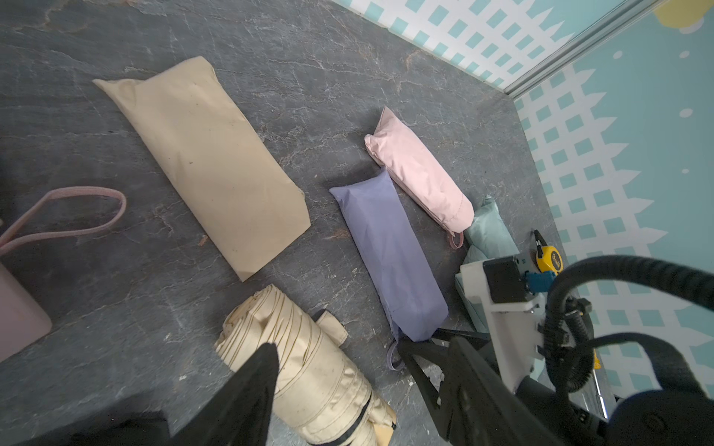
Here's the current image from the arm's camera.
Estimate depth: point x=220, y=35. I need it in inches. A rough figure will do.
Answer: 10 inches.
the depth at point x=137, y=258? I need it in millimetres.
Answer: 175 millimetres.
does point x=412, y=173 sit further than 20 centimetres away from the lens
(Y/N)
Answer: Y.
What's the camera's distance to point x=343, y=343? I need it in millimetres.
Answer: 229 millimetres.
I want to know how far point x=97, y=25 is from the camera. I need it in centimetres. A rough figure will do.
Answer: 20 centimetres.
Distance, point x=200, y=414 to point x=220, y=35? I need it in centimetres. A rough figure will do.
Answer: 31 centimetres.
